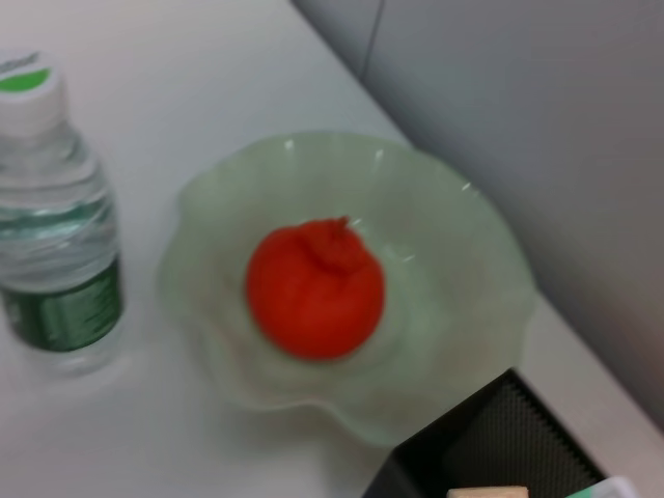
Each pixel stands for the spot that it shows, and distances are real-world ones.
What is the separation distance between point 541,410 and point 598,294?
0.645 ft

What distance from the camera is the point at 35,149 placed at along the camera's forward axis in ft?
0.79

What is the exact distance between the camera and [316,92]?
537 millimetres

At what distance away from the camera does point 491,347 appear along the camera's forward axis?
0.36 m

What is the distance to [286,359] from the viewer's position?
14.63 inches

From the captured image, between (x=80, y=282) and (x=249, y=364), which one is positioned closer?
(x=80, y=282)

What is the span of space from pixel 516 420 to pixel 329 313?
0.376ft

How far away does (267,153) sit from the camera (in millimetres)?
405

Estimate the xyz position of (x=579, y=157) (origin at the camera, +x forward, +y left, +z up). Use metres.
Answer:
(0.410, -0.156, 0.060)

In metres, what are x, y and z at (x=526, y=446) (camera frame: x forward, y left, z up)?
(0.280, -0.083, -0.087)

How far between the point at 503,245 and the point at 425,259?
0.06 m

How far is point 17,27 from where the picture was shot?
0.51 m

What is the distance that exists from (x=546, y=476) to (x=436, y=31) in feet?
1.10

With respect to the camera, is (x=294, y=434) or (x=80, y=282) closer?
(x=80, y=282)

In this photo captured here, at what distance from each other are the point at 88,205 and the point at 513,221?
320 millimetres

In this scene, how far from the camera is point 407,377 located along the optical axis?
378 mm

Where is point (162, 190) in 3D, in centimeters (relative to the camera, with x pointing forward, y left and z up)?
(43.9, 12.3, 4.2)

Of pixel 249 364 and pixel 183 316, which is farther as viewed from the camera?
pixel 249 364

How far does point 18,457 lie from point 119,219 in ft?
0.53

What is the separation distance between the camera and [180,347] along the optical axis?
0.37 m

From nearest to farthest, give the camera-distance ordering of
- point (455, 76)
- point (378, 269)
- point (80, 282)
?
point (80, 282)
point (378, 269)
point (455, 76)

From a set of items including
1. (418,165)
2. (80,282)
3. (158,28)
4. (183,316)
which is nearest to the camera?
(80,282)

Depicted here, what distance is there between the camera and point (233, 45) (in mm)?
556
